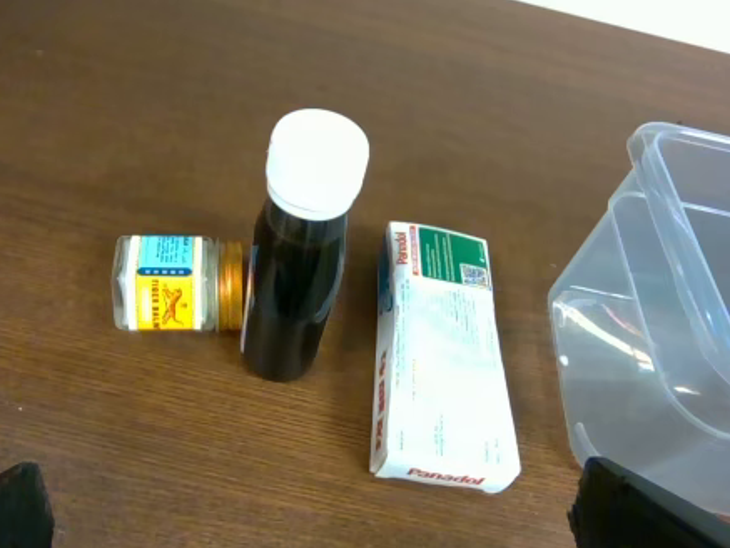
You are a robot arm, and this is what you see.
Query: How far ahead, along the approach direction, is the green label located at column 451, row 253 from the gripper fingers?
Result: 0.172 m.
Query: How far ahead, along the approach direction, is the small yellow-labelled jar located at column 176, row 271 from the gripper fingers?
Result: 0.124 m.
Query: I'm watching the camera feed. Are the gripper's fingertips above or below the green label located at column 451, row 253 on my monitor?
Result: Below.
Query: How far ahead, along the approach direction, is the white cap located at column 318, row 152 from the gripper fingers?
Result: 0.092 m.
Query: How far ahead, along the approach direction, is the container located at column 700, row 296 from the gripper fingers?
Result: 0.086 m.
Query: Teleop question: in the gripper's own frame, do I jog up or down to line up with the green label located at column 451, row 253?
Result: Down.
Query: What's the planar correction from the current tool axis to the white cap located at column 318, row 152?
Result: 0.001 m to the right and 0.040 m up.
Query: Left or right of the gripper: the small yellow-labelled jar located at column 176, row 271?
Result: Left.
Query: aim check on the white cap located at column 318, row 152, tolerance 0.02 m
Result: Nope.
